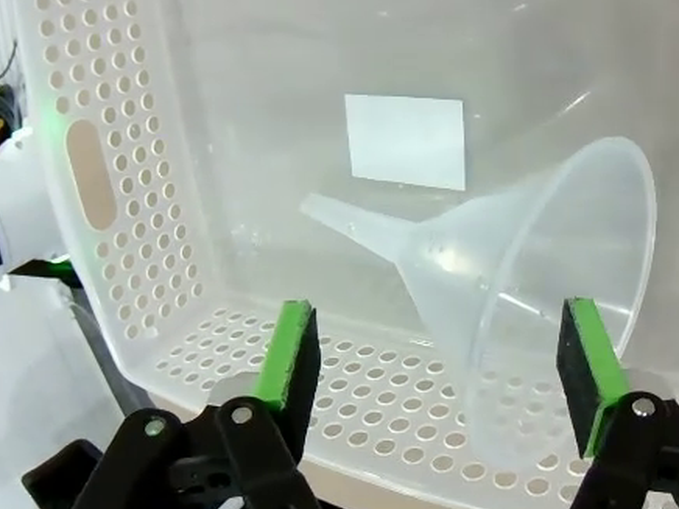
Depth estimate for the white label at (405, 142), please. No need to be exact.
222 millimeters
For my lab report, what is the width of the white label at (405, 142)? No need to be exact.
36 millimeters
